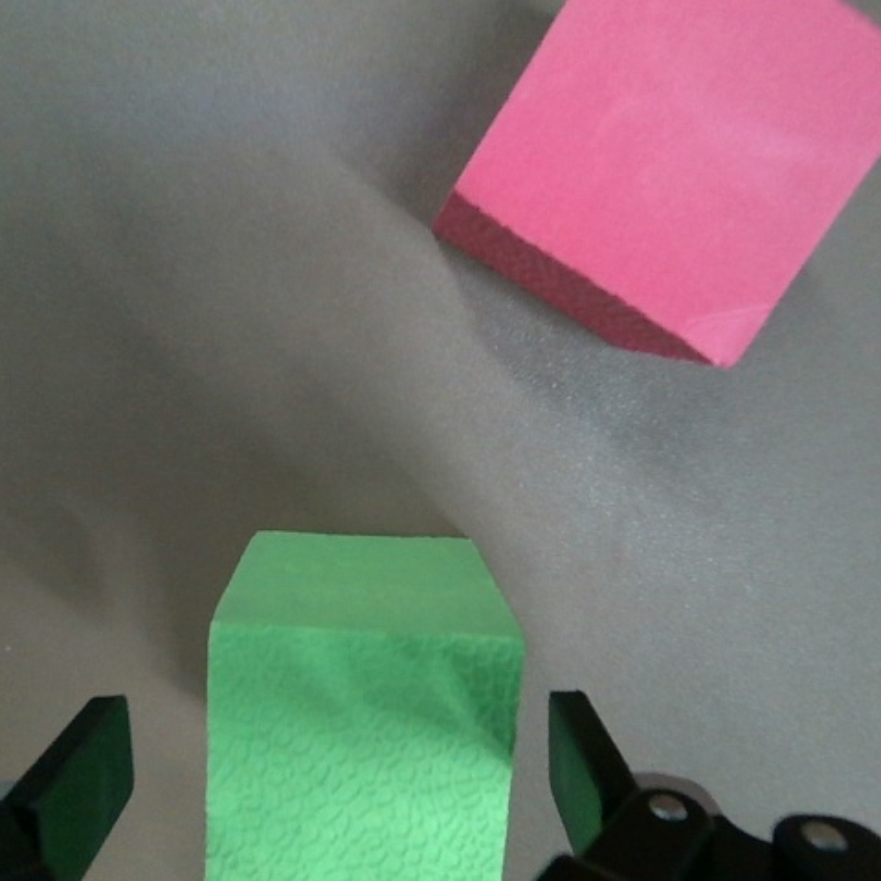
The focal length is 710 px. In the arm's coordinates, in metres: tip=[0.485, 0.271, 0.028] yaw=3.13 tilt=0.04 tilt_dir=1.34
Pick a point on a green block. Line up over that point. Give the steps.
Green block: at (358, 725)
Where the gripper would land: (340, 701)
Error right in the image ≈ 0.006 m
Error up in the image ≈ 0.009 m (as if seen from straight overhead; perspective puts the point's pixel below the landing spot)
Image right, in the arm's axes = (cos(yaw), sin(yaw)) = (cos(3.13), sin(3.13)) = (-1.000, 0.012)
Image up, in the arm's axes = (-sin(yaw), cos(yaw)) = (-0.012, -1.000)
Move = error right * image right + error up * image up = 0.006 * (-1.000, 0.012) + 0.009 * (-0.012, -1.000) = (-0.006, -0.009) m
Goal = tip + move = (0.485, 0.271) + (-0.006, -0.009) = (0.479, 0.262) m
Length of the move = sqrt((-0.006)^2 + (-0.009)^2) = 0.011 m
Lined up before moving (within 0.02 m)? 0.011 < 0.02, so yes
